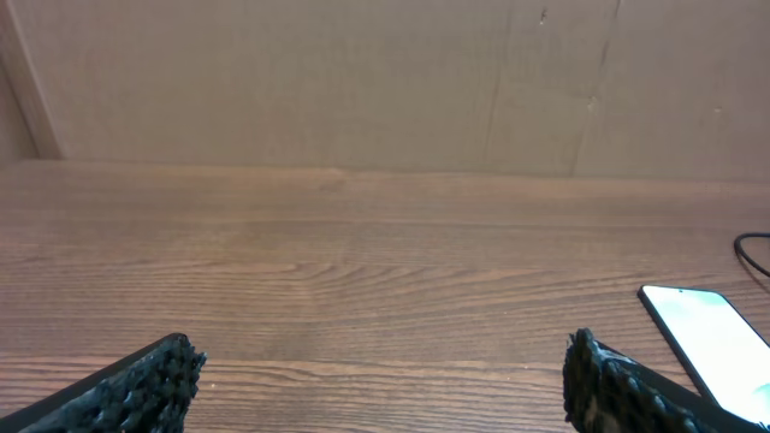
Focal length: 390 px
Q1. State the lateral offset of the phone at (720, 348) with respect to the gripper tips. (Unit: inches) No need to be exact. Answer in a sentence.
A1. Measured sideways from the fingers, the position of the phone at (720, 348) is 11in to the right.

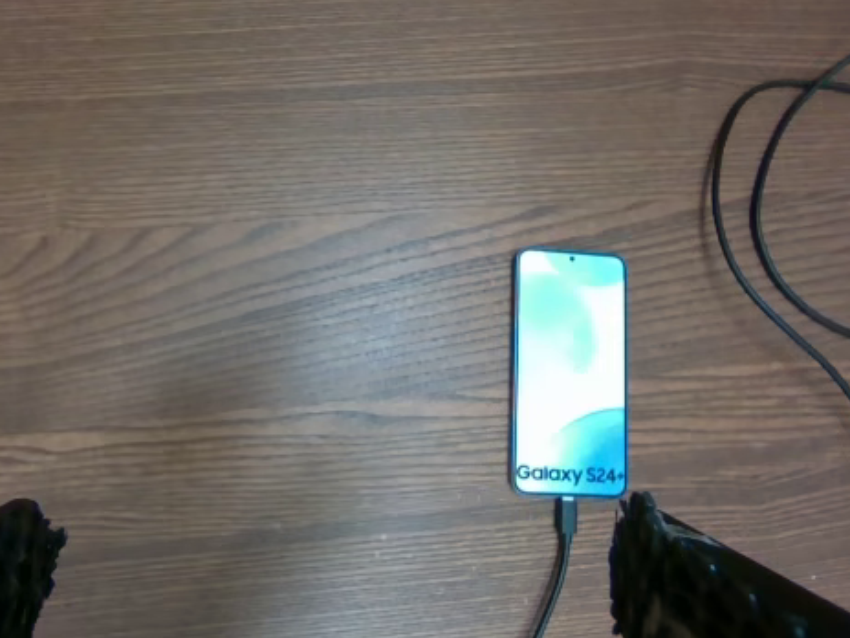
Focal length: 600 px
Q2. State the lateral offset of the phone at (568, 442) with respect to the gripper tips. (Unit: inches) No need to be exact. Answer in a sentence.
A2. Measured sideways from the fingers, the position of the phone at (568, 442) is 6in to the right.

